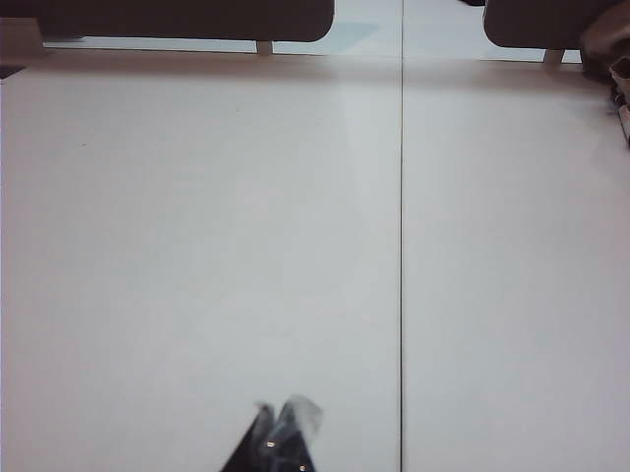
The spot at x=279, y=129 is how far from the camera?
about 18.5 inches
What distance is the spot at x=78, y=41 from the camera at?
about 28.7 inches
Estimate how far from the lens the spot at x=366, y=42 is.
about 28.1 inches
